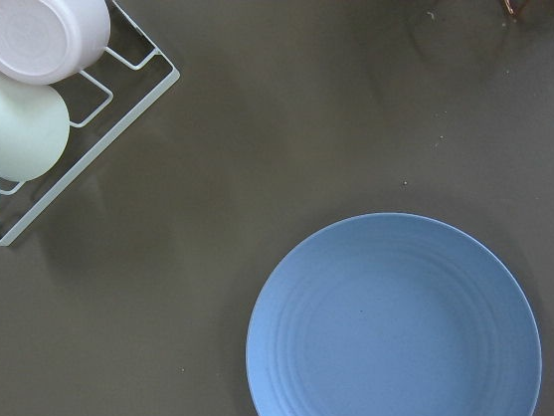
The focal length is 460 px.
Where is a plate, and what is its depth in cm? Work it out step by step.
Position in the image: (394, 352)
Edge pixels: (247, 345), (539, 345)
Span in pixels = 539 − 247 = 292 px
True span ≈ 23.0 cm
Depth = focal length × true span ÷ span in pixels = 460 × 23.0 ÷ 292 = 36.2 cm
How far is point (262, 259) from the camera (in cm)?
40.2
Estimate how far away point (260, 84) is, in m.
0.409
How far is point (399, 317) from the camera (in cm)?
38.4
